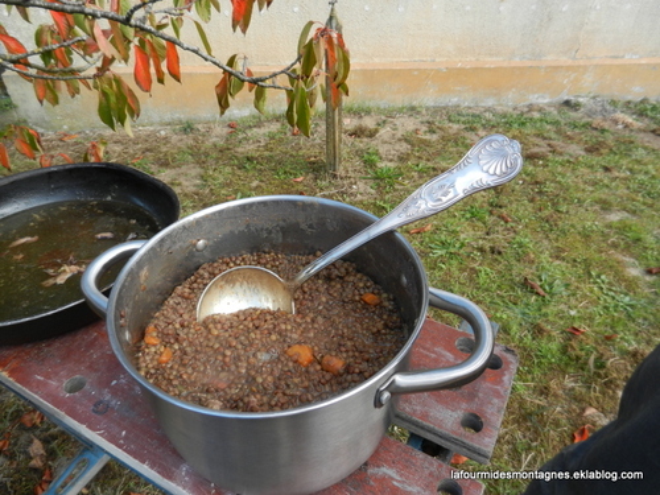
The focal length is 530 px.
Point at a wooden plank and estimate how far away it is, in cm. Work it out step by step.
Pixel: (461, 404)
Edge pixels: (444, 325), (471, 458)
Apparent size = √((471 − 444)² + (458 − 325)²) = 136 px
Actual size ≈ 12.2 cm
Depth = focal length × actual size ÷ apparent size = 530 × 12.2 ÷ 136 = 47.5 cm
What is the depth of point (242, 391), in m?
0.451
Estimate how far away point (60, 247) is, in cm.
67.4
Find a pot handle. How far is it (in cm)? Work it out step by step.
Pixel: (453, 371)
Edge pixels: (379, 407), (483, 313)
Apparent size = √((483 − 379)² + (407 − 313)²) = 140 px
Actual size ≈ 10.0 cm
Depth = focal length × actual size ÷ apparent size = 530 × 10.0 ÷ 140 = 37.9 cm
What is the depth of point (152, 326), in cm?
50.5
